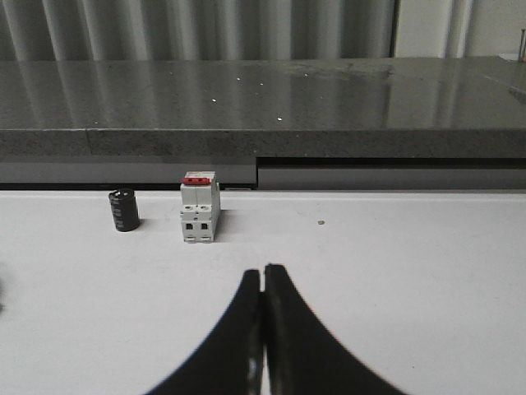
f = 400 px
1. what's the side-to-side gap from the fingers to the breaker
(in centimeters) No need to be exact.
8 cm left
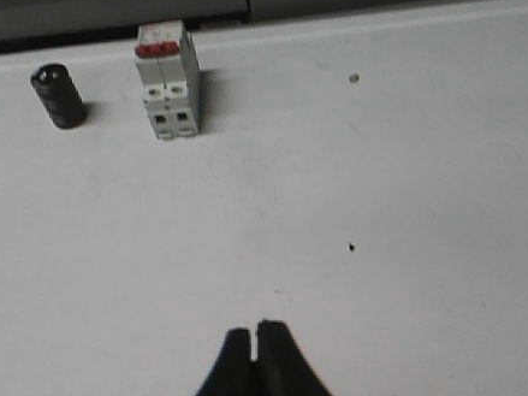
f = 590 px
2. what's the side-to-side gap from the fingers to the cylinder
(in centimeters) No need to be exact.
16 cm left
